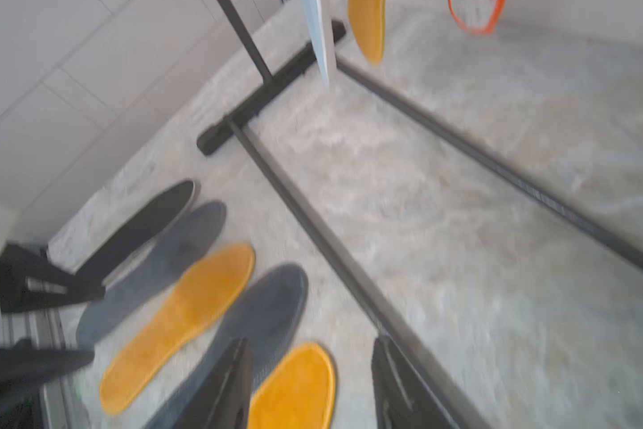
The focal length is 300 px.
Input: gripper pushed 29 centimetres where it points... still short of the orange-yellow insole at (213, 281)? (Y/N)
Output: N
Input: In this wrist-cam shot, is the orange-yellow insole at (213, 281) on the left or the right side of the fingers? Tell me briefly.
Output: Going by the photo, left.
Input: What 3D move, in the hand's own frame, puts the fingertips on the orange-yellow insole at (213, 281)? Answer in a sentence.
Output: Go 12.5 centimetres left, 19.6 centimetres down and 22.6 centimetres forward.
